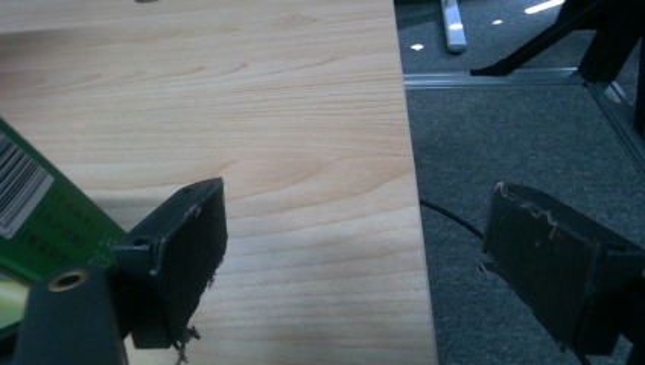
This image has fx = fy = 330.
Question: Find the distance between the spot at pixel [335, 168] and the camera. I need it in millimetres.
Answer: The camera is 162 mm from the spot at pixel [335, 168].

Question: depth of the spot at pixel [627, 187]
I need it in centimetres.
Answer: Close to 82.9 cm.

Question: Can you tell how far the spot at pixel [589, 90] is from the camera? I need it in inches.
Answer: It's 42.3 in away.

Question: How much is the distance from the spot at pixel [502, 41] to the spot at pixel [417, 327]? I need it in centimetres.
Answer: approx 155.5 cm

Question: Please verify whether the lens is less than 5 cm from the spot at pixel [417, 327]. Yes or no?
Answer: No

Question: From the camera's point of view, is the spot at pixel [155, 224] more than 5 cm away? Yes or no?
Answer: Yes

